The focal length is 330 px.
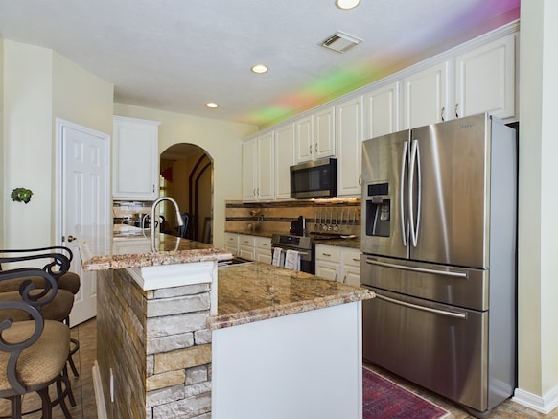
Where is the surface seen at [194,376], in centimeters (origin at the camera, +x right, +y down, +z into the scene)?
(-24, 46, 91)

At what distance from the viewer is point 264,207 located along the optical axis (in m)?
5.53

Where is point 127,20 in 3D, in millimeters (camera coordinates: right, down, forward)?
(-1171, -1462, 2598)

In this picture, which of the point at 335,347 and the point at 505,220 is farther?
the point at 505,220

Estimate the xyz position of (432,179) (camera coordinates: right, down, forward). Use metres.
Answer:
(0.99, -0.19, 2.16)

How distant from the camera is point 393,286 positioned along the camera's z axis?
7.81 ft

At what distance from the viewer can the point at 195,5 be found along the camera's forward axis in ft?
7.89

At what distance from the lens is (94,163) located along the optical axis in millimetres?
3658

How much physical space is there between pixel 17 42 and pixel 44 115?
65 centimetres

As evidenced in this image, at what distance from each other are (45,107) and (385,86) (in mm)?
3158

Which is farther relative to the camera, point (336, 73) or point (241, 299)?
point (336, 73)

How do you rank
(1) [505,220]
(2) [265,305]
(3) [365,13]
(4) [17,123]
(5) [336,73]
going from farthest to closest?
(5) [336,73] → (4) [17,123] → (3) [365,13] → (1) [505,220] → (2) [265,305]

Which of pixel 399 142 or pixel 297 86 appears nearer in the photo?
pixel 399 142

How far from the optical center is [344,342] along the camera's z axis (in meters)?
1.20

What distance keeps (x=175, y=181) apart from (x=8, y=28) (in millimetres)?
6290

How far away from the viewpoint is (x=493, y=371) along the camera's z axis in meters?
1.94

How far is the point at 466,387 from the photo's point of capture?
196 centimetres

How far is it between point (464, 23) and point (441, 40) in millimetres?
272

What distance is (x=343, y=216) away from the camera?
4054 mm

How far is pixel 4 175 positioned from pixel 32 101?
729 mm

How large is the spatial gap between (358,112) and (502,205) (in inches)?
68.0

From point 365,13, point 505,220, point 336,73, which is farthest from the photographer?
point 336,73

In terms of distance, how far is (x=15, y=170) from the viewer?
9.80 feet
